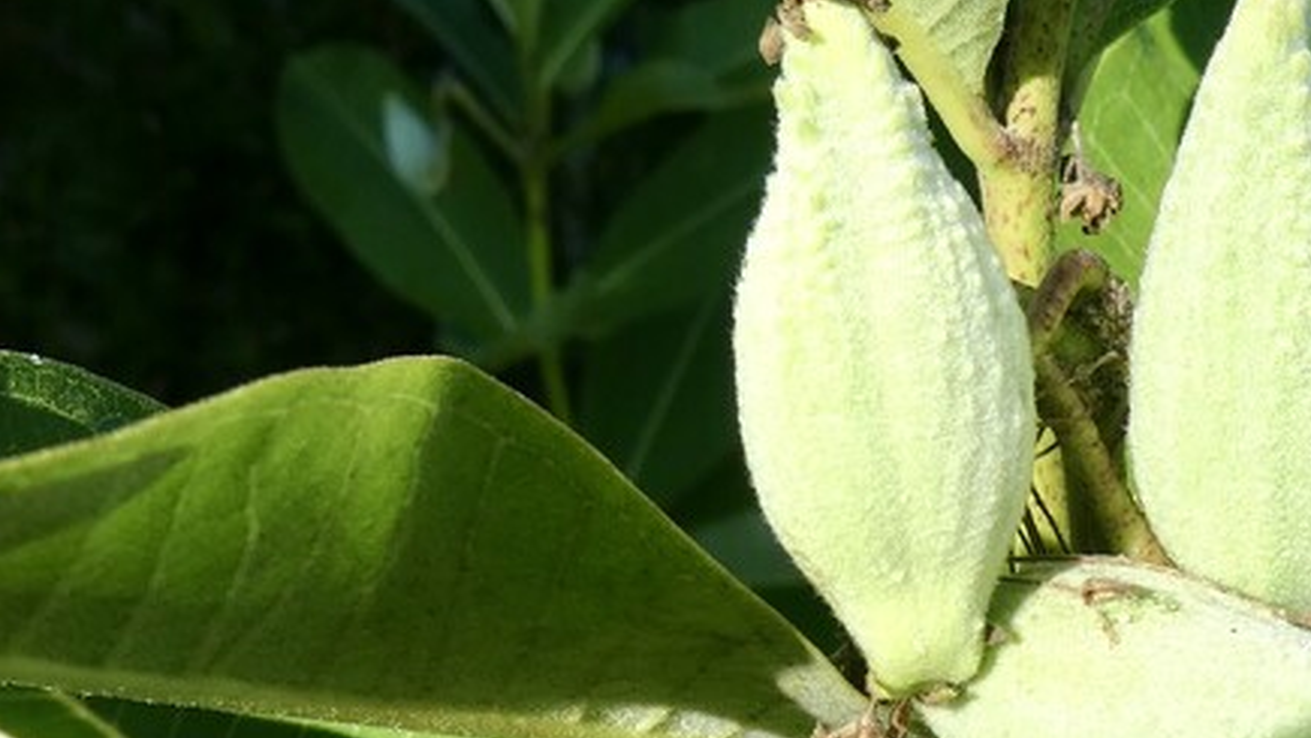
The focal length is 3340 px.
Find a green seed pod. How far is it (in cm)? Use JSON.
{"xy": [878, 359], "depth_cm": 31.0}
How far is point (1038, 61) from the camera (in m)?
0.350
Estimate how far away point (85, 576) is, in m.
0.288
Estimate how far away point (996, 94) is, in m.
0.352
